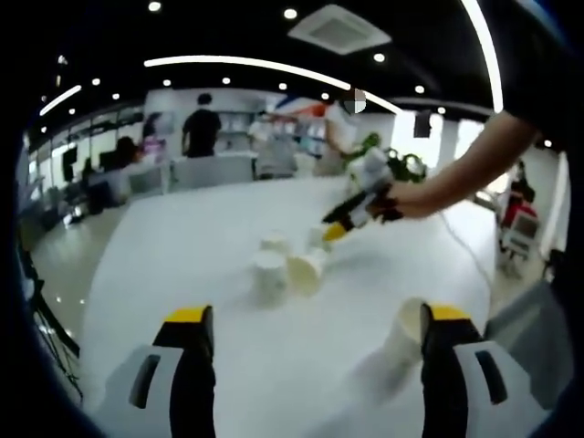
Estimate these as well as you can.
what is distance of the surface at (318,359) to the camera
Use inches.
8.5
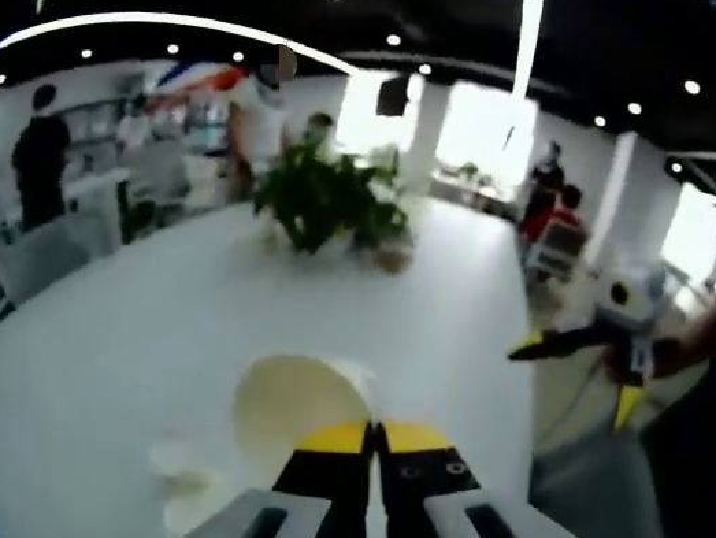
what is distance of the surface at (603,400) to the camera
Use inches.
52.7
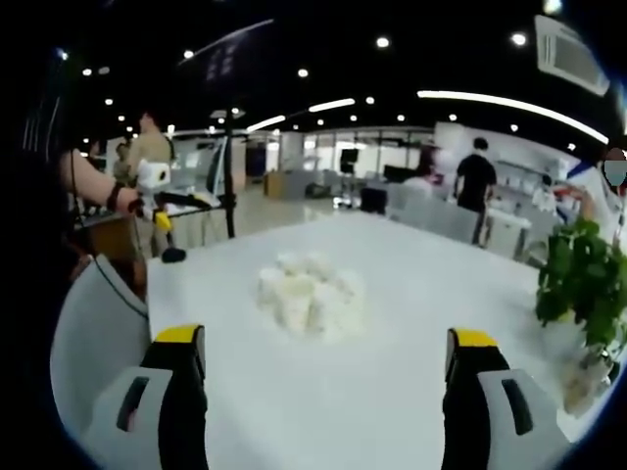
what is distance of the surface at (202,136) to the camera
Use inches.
173.0
